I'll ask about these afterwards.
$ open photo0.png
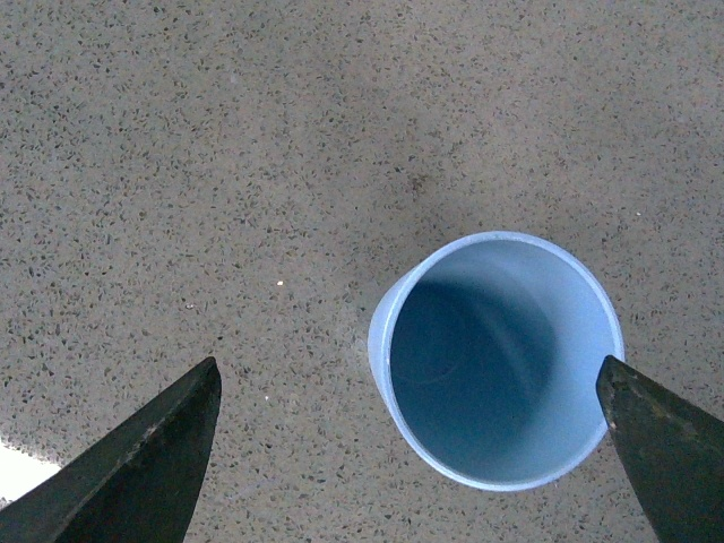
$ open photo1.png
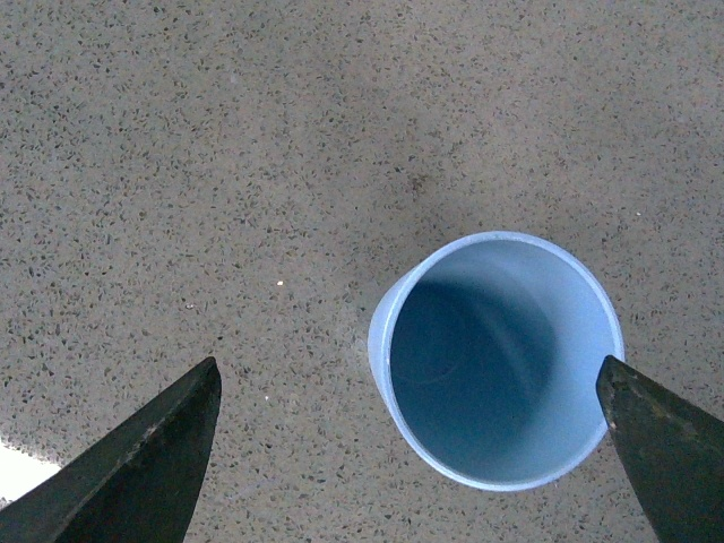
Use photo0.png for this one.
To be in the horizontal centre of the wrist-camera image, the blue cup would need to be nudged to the left.
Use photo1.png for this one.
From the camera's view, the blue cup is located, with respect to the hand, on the right.
